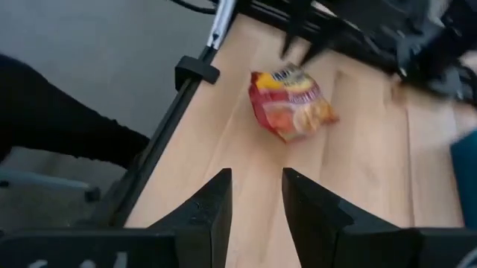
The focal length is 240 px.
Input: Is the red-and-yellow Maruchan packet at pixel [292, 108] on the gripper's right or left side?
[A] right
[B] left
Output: A
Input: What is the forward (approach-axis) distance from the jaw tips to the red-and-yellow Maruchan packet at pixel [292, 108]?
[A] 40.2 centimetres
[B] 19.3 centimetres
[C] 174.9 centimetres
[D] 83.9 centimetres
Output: B
